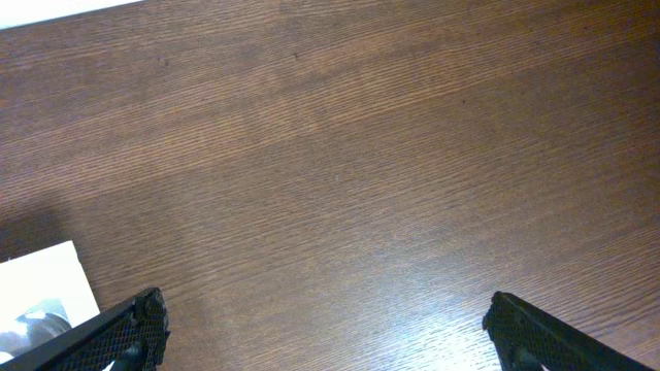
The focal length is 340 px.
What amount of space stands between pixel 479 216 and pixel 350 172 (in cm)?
13.2

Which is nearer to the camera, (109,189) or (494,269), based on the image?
(109,189)

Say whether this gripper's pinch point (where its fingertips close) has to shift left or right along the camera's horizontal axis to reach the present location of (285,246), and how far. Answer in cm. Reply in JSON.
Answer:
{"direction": "left", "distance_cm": 3.6}

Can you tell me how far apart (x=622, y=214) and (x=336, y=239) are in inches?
11.84

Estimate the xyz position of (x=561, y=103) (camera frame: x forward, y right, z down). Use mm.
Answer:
(341, 241, -83)

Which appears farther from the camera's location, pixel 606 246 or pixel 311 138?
pixel 606 246

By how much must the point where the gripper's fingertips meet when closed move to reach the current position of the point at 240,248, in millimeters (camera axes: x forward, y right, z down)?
(191, -74, 21)

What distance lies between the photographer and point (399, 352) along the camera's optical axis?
300mm

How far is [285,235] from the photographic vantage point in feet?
0.96

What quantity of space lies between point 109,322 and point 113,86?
0.27 metres

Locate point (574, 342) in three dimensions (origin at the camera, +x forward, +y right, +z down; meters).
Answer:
(0.065, 0.049, 0.031)

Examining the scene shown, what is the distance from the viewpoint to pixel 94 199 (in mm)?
272

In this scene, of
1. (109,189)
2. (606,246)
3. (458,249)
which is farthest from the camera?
(606,246)

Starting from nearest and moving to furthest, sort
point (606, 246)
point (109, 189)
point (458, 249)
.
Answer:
point (109, 189)
point (458, 249)
point (606, 246)

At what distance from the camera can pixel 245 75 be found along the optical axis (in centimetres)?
29.7

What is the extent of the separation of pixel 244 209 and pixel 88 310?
0.419 ft

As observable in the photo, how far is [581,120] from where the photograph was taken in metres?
0.34

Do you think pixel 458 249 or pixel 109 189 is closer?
pixel 109 189

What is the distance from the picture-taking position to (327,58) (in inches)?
12.15

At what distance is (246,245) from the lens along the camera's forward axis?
0.29 m

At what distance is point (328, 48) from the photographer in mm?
309

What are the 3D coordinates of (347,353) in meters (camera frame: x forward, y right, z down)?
(0.293, 0.018, 0.150)

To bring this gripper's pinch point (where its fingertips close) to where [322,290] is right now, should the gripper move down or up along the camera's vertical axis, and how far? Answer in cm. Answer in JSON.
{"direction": "down", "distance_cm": 5.8}

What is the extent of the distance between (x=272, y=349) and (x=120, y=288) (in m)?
0.14

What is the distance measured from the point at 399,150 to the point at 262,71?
144 mm

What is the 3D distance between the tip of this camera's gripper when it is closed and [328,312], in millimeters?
213

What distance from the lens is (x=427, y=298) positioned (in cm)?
30.7
